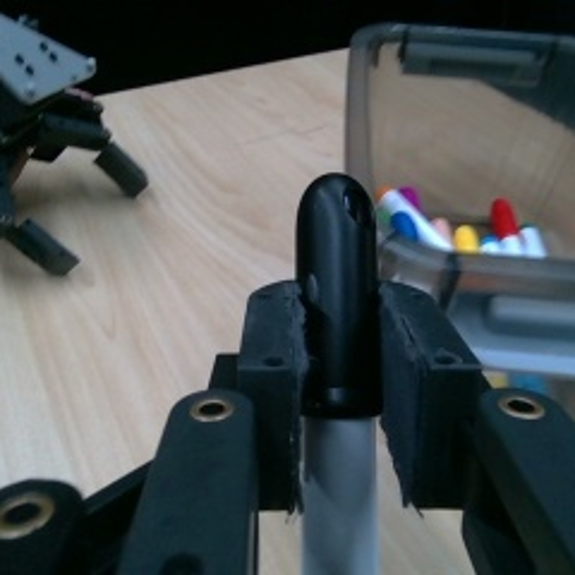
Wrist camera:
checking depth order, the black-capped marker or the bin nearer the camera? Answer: The black-capped marker
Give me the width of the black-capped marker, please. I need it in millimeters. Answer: Approx. 15 mm
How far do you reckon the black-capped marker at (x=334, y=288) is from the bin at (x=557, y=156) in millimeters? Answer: Approx. 314 mm
